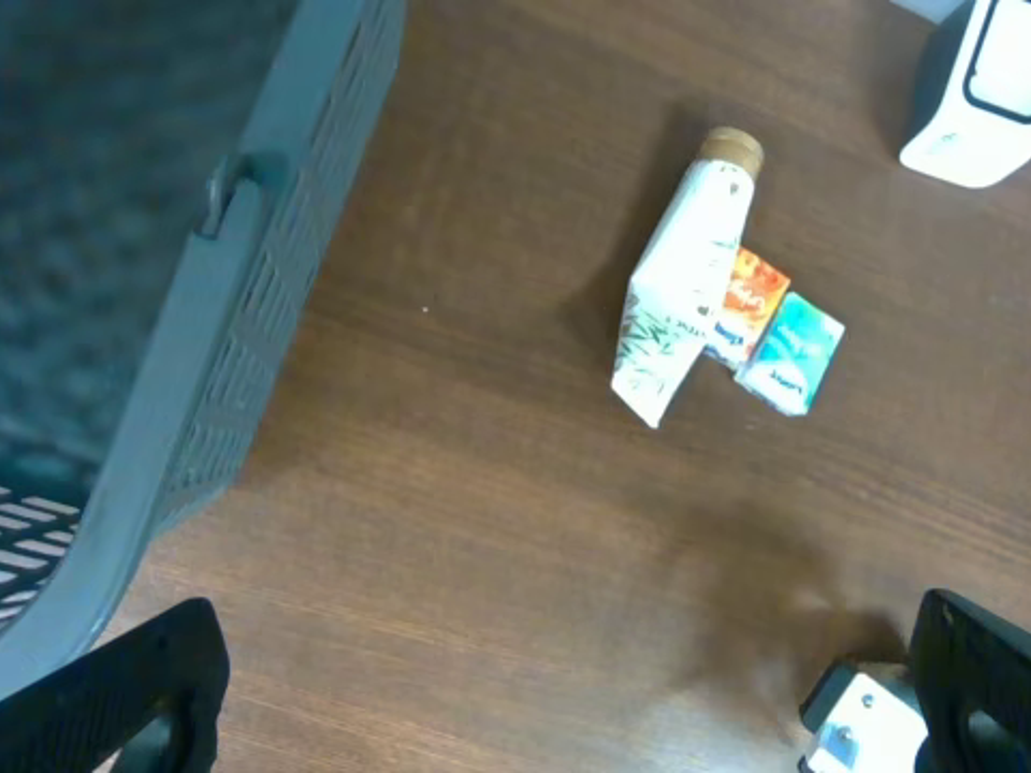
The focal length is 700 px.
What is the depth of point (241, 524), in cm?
42.9
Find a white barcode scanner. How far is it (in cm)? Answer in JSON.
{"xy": [989, 78], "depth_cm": 51.2}
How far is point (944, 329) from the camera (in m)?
0.556
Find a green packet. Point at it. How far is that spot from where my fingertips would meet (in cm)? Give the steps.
Where the fingertips would meet: at (567, 635), depth ≈ 9.5 cm
Green packet: at (782, 372), depth ≈ 48.8 cm
Forward = object depth - fingertip depth = 48.8 - 9.5 = 39.3 cm
Right of the fingertips ≈ 14.7 cm
Down from the fingertips ≈ -4.5 cm
Straight-line distance = √(forward² + right² + down²) = √(39.3² + 14.7² + (-4.5)²) = 42.2 cm
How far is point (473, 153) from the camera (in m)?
0.493
